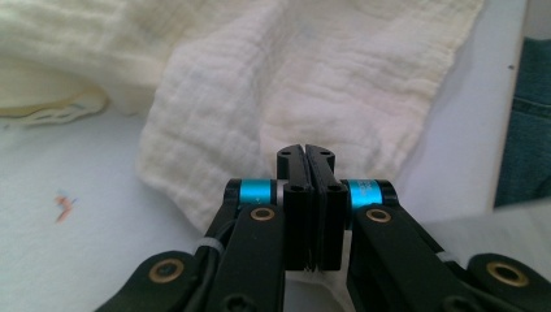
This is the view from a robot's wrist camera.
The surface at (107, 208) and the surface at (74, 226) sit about 1.3 centimetres from each other.
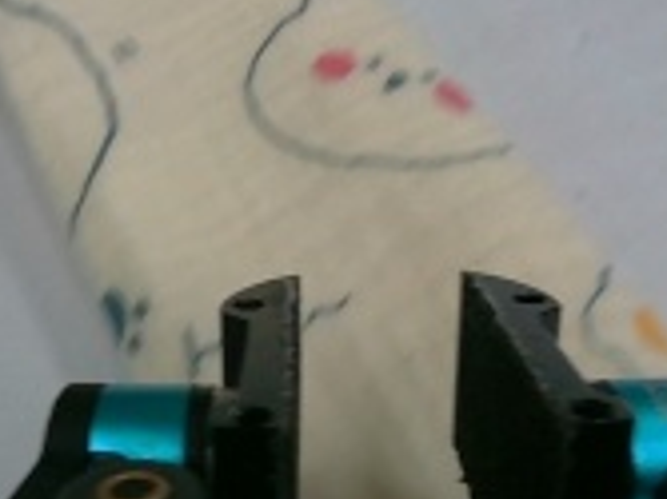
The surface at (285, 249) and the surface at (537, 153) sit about 6.1 centimetres from each other.
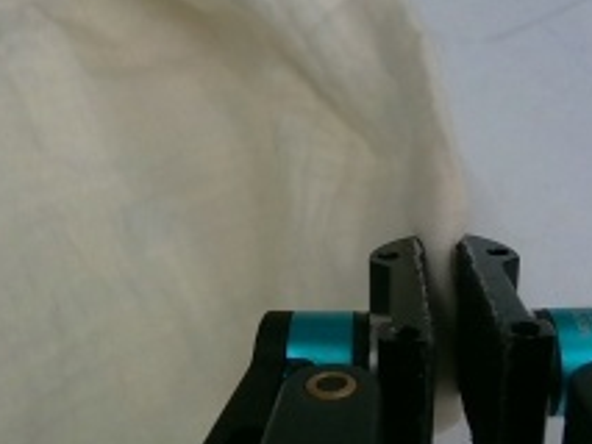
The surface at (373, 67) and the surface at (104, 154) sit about 8.6 centimetres from each other.
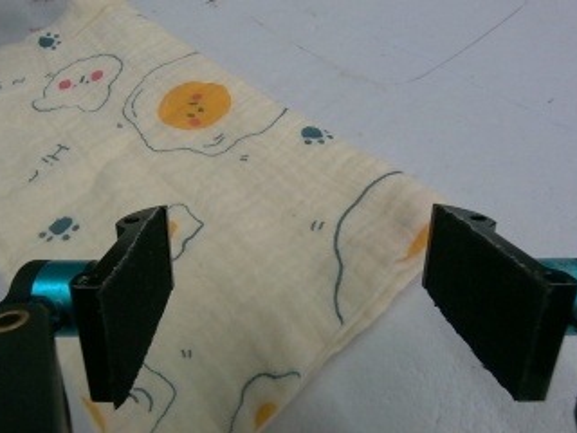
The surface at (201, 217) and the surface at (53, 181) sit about 8.5 centimetres from each other.
